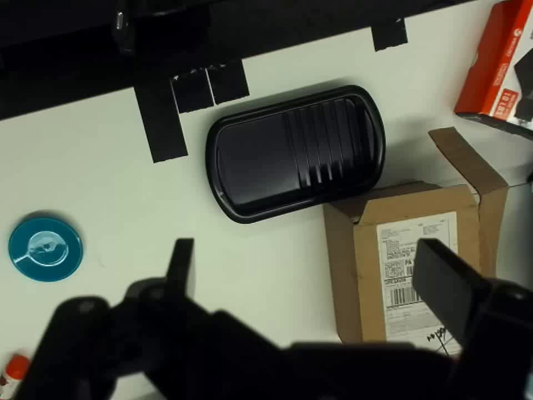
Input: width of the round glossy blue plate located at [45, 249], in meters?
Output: Maybe 0.10 m.
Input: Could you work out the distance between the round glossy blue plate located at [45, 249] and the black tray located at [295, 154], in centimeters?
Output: About 38 cm apart.
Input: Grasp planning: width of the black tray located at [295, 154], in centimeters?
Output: About 15 cm.
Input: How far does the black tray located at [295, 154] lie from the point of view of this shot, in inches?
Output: Close to 23 in.
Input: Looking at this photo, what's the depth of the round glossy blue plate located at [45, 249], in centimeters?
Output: 58 cm, roughly.
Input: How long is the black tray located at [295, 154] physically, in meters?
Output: I'd guess 0.26 m.
